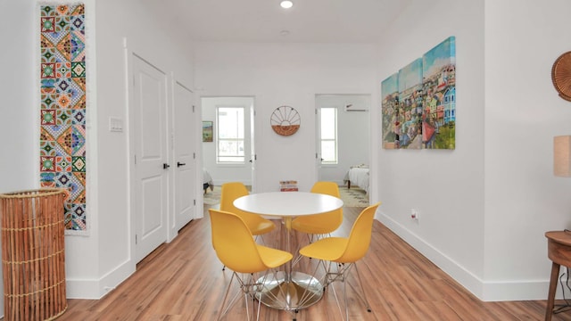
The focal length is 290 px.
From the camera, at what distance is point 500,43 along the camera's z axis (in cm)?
214

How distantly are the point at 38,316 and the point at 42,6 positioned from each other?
2229 millimetres

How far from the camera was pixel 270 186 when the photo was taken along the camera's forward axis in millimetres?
4750

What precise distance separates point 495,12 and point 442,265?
2152 mm

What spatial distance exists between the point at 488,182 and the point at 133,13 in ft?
11.2

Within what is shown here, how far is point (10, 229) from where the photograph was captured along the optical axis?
6.00ft

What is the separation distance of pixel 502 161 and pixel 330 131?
21.1 ft

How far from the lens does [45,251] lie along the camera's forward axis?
190 cm

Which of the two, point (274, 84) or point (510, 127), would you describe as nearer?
point (510, 127)

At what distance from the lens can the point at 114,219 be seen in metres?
2.43

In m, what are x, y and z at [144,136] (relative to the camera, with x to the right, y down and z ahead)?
(-1.45, -0.24, 2.97)

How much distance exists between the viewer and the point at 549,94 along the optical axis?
2.14 meters

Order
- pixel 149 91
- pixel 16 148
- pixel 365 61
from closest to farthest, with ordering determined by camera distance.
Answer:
pixel 16 148
pixel 149 91
pixel 365 61

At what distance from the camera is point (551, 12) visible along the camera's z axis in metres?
2.12

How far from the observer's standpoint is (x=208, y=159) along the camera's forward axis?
28.0 ft

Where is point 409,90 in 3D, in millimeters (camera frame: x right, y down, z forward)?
(1432, -806, 3320)

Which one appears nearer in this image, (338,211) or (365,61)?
(338,211)

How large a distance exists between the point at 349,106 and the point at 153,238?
6605 millimetres

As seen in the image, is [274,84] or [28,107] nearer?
[28,107]

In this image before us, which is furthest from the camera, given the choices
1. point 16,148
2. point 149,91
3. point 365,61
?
point 365,61

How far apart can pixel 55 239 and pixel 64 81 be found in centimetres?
117

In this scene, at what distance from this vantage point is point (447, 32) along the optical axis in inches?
104

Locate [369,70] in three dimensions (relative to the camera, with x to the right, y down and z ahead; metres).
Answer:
(1.37, -1.46, 4.69)
